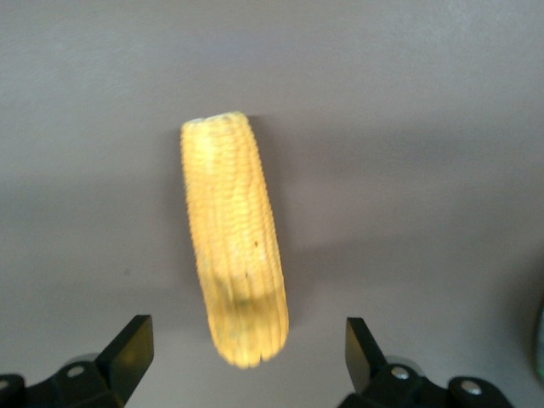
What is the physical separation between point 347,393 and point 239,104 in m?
0.242

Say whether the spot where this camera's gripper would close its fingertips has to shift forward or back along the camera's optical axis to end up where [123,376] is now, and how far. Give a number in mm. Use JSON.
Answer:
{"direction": "back", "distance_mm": 43}

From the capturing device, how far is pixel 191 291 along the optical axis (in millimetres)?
235

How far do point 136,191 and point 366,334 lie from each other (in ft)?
0.532

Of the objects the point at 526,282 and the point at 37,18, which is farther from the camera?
the point at 526,282

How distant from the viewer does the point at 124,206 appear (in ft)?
0.705

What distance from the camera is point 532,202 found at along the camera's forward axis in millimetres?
230

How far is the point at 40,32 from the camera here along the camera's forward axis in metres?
0.183

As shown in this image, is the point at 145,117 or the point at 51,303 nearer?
the point at 145,117

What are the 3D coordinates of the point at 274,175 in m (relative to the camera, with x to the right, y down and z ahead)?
(0.001, -0.019, 0.215)

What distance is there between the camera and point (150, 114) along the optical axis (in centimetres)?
19.9

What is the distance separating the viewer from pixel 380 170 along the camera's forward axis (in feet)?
0.713

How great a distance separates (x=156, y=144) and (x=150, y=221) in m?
0.051

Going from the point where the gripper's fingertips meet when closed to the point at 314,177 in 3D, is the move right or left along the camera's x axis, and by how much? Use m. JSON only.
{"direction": "right", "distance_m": 0.037}

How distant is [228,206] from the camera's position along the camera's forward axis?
173 mm

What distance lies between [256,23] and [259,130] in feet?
0.199

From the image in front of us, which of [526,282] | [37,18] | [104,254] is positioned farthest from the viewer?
[526,282]

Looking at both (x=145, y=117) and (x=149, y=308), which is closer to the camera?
(x=145, y=117)

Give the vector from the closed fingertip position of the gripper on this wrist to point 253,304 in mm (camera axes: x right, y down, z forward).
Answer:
(-1, -2, 26)

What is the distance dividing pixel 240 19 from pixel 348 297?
199 mm

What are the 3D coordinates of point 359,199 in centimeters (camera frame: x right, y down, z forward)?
(5.7, -0.4, 22.2)

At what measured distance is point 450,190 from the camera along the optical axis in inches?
8.82

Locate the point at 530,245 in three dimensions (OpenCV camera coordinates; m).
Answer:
(0.189, 0.029, 0.240)

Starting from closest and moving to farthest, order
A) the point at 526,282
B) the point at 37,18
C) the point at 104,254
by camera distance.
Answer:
the point at 37,18, the point at 104,254, the point at 526,282

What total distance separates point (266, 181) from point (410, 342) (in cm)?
17.3

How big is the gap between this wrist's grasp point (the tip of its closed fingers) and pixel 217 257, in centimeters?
4.1

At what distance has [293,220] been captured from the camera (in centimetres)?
22.4
